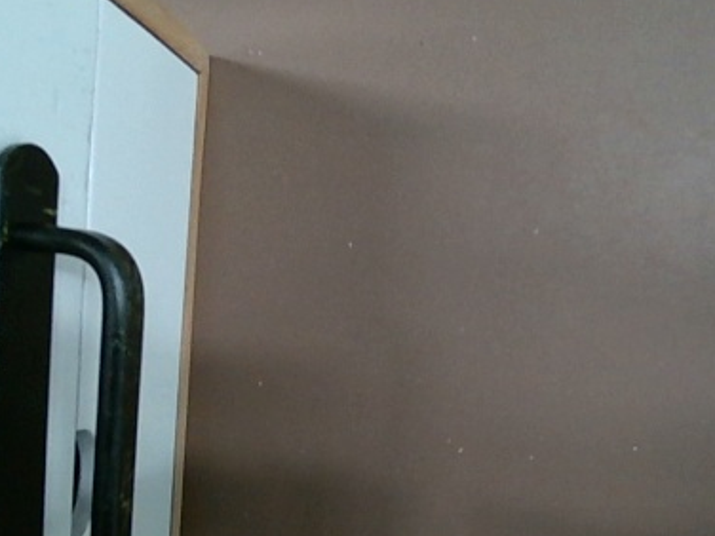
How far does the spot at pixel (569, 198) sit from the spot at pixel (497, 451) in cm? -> 11.8 cm.
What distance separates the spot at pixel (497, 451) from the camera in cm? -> 33.2 cm.
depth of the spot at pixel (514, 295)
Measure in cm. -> 33.1 cm.
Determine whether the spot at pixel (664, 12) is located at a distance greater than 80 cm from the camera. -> No.
